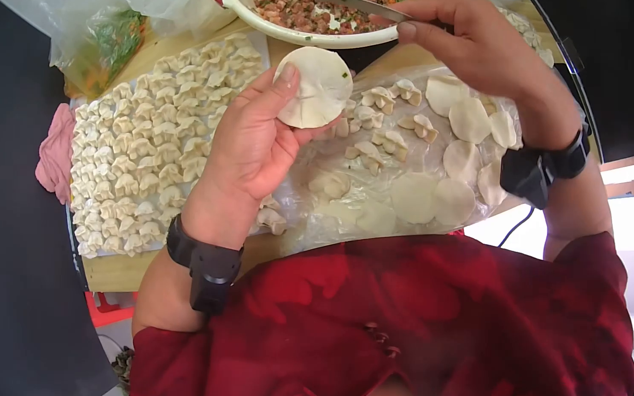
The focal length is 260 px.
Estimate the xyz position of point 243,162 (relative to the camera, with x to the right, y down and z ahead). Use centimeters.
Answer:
(-5.6, -2.6, 19.5)

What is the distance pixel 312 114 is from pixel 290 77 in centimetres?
4.1

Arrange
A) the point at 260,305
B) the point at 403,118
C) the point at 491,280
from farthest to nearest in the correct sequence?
the point at 403,118 → the point at 260,305 → the point at 491,280

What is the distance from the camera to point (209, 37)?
370 millimetres

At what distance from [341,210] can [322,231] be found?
0.175 ft

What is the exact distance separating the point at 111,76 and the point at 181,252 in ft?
1.464

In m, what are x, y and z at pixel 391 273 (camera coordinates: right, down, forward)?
(0.064, 0.066, 0.216)

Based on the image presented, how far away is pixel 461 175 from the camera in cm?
32.2

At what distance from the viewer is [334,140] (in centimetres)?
34.2

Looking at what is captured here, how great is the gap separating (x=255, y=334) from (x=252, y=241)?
0.175m

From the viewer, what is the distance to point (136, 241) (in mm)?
327

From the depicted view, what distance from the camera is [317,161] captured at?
344 mm

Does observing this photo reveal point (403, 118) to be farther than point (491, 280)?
Yes

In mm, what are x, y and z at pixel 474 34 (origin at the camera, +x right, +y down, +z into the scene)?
(103, -105, 124)

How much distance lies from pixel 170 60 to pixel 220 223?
1.022 ft

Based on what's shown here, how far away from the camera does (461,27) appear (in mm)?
132

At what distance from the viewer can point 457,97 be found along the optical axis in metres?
0.320

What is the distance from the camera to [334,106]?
0.222m

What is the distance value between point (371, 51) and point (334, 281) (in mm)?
311

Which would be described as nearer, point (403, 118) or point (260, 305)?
point (260, 305)

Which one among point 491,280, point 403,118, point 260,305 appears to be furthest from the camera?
point 403,118

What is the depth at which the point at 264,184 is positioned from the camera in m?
0.218
